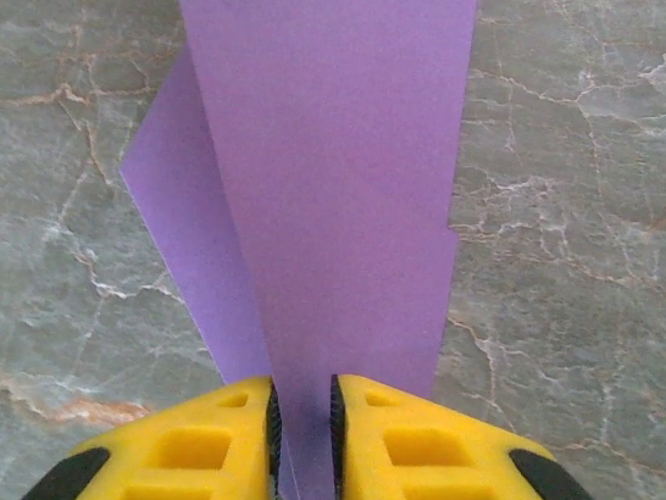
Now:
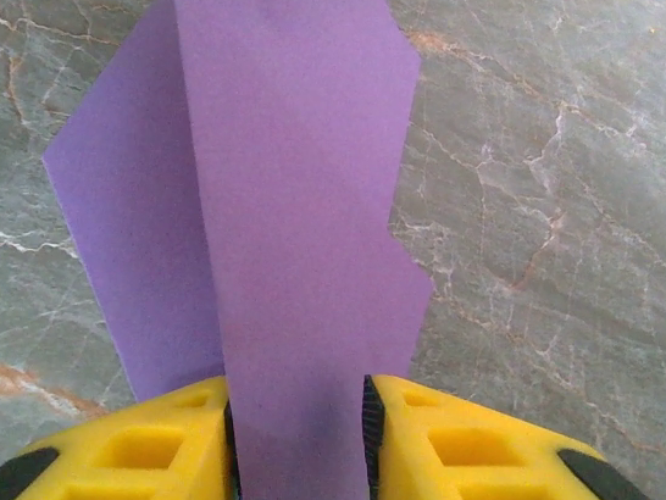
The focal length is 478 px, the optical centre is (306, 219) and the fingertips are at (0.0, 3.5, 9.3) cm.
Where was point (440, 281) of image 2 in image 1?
[553, 240]
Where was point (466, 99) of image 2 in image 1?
[548, 26]
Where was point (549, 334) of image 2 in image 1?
out of view
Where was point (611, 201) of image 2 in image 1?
out of view
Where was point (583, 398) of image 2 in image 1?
out of view
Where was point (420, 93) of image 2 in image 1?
[488, 38]
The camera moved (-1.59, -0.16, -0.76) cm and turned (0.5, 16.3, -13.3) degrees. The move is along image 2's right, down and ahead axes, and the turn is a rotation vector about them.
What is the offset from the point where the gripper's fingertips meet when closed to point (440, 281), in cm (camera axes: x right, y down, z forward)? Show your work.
Match in image 1: (553, 240)
Lens distortion: small
With the camera's turn undone = (553, 240) rotated by (-0.5, -16.3, 13.3) degrees = (390, 278)
Parallax in x = 390 − 440 = -50 px
Pixels from centre = 390 − 306 = 84 px
Depth = (focal length × move right − pixels from centre × move ahead) / parallax = (478 × (-1.59) − 84 × (-0.76)) / (-50) = (-760.02 − (-63.84)) / (-50) = -696.18 / (-50) = 13.9 cm
Right of the camera = (x − centre x) × depth / focal length = (440 − 306) × 13.9 / 478 = 3.9 cm
Down from the camera = (y − centre y) × depth / focal length = (281 − 219) × 13.9 / 478 = 1.8 cm
Offset = (right, down, depth) − fingertips = (3.9, 1.8, 13.9) − (0.0, 3.5, 9.3) = (3.9, -1.7, 4.6) cm
Would closing now pinch that exact spot? no
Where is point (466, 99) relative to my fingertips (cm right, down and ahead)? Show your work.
Match in image 1: (548, 26)
Lens distortion: small
With the camera's turn undone = (548, 26) rotated by (-0.5, -16.3, 13.3) degrees = (428, 90)
Parallax in x = 428 − 466 = -38 px
Pixels from centre = 428 − 306 = 122 px
Depth = (focal length × move right − pixels from centre × move ahead) / parallax = (478 × (-1.59) − 122 × (-0.76)) / (-38) = (-760.02 − (-92.72)) / (-38) = -667.3 / (-38) = 17.6 cm
Right of the camera = (x − centre x) × depth / focal length = (466 − 306) × 17.6 / 478 = 5.9 cm
Down from the camera = (y − centre y) × depth / focal length = (99 − 219) × 17.6 / 478 = -4.4 cm
Offset = (right, down, depth) − fingertips = (5.9, -4.4, 17.6) − (0.0, 3.5, 9.3) = (5.9, -7.9, 8.3) cm
Would closing now pinch that exact spot? no
